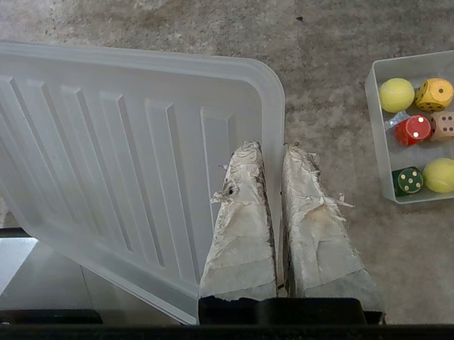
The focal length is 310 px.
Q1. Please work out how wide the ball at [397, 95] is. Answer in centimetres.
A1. 6.3 centimetres

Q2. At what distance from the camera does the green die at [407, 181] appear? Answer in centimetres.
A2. 56.5 centimetres

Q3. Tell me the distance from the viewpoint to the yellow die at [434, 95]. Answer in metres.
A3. 0.574 metres

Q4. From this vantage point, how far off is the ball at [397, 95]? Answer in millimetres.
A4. 572 millimetres

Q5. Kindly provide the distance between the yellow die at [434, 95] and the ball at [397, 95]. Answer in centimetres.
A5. 7.3 centimetres

